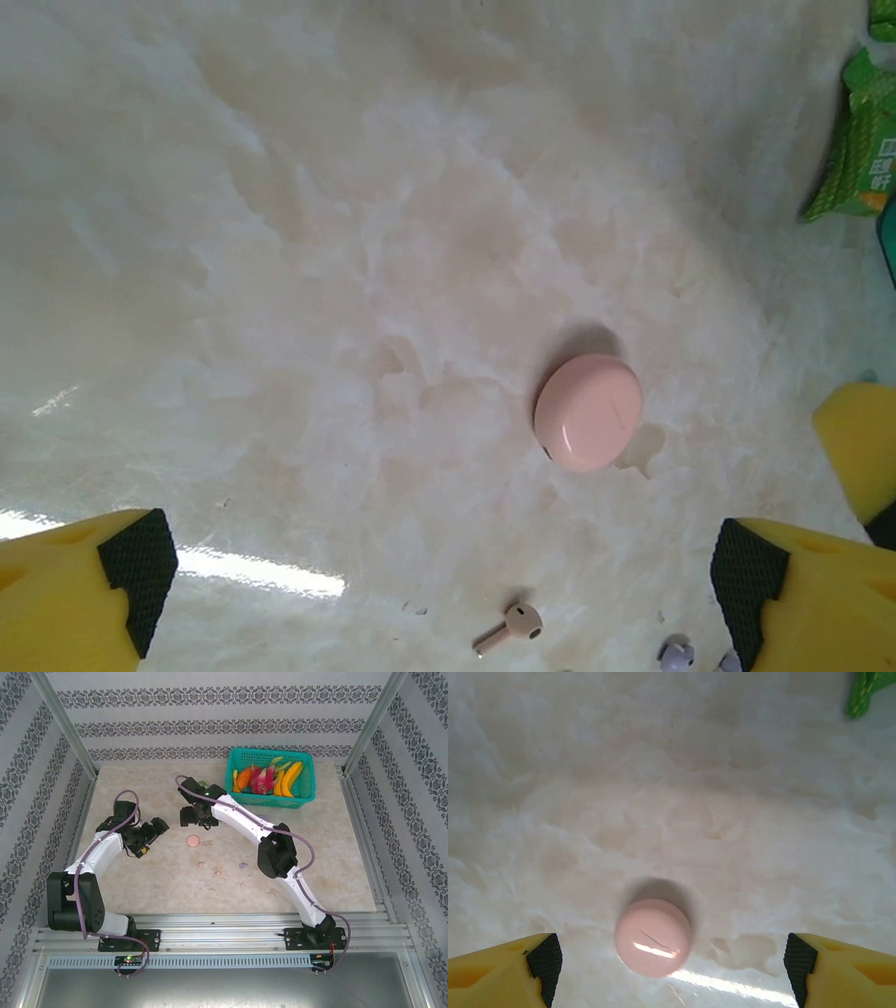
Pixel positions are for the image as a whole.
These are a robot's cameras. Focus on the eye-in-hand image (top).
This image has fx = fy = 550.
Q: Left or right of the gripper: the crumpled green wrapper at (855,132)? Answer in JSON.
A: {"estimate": "right"}
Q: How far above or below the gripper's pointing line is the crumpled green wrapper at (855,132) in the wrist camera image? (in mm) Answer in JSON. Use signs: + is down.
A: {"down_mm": -45}
